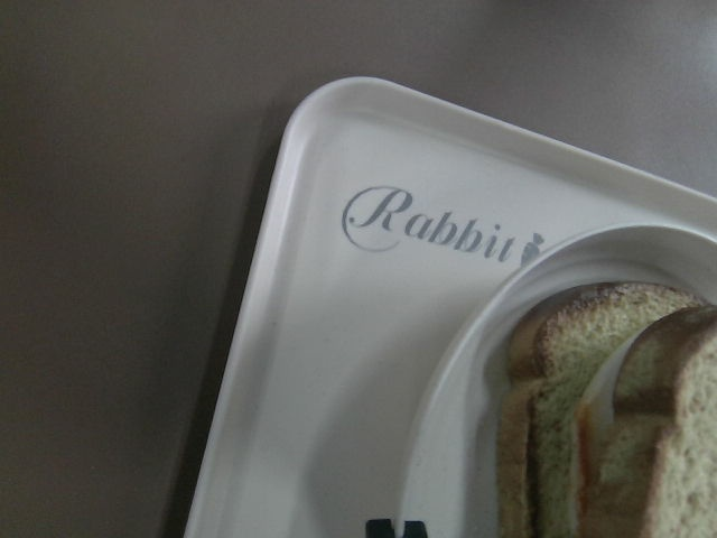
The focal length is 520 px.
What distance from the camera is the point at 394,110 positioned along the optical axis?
21.1 cm

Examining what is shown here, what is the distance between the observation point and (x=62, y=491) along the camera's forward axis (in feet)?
0.53

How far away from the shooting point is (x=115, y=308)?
0.17 meters

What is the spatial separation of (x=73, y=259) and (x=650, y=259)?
0.682 ft

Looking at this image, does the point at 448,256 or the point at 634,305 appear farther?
the point at 448,256

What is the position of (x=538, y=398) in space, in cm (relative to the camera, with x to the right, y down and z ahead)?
(5.7, 4.0, 16.5)

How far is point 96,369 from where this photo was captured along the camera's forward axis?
170 mm

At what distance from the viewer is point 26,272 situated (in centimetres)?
16.8

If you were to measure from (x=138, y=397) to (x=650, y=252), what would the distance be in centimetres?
19.1

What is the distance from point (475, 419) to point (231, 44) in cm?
16.6

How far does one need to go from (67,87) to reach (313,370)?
131 millimetres

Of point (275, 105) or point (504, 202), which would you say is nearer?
point (275, 105)

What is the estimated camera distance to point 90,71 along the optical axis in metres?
0.18

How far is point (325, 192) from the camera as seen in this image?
201mm

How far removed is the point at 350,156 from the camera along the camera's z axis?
0.21 meters

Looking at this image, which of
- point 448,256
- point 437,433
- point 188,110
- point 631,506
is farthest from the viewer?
point 448,256

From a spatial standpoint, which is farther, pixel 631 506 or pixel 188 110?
pixel 188 110

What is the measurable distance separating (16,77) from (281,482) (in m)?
0.17

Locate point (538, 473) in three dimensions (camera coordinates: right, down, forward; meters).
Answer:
(0.055, 0.062, 0.160)

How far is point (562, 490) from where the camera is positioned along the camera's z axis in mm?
154

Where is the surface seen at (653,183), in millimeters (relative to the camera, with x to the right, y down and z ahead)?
(137, -41, 243)

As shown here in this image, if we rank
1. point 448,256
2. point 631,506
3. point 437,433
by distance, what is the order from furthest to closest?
point 448,256, point 437,433, point 631,506
